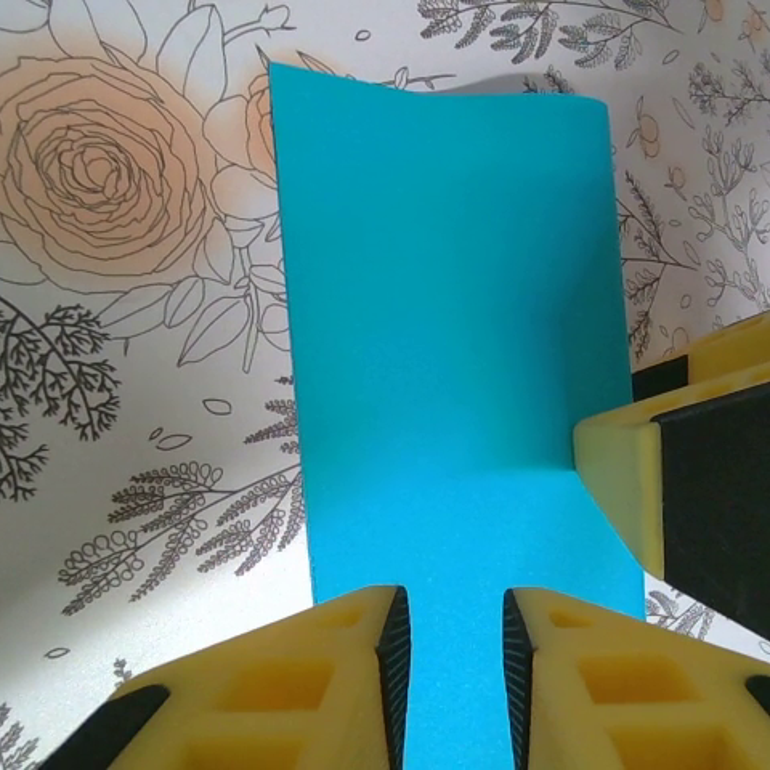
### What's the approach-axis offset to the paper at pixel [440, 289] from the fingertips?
around 8cm

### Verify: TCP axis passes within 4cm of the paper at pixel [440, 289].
yes

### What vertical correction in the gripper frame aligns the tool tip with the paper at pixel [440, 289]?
3cm up

